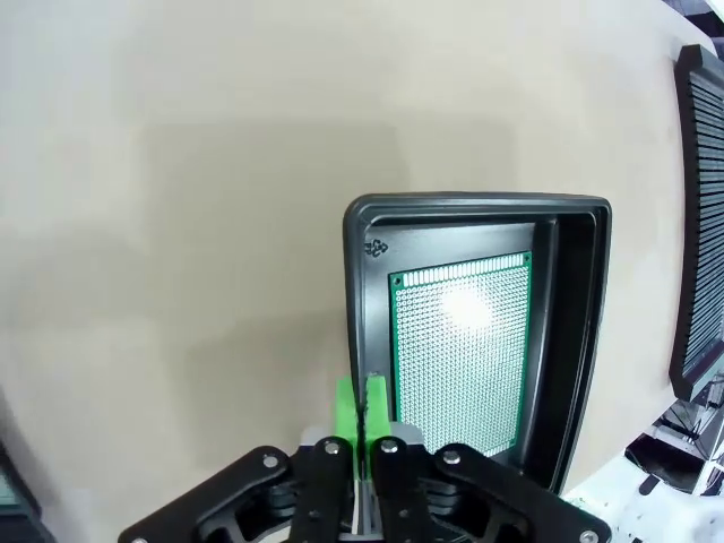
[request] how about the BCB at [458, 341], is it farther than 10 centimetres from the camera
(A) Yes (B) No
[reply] A
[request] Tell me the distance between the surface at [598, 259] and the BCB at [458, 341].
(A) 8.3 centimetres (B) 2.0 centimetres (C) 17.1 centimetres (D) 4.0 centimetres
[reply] A
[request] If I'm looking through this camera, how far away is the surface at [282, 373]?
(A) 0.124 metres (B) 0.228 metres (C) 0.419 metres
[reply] B
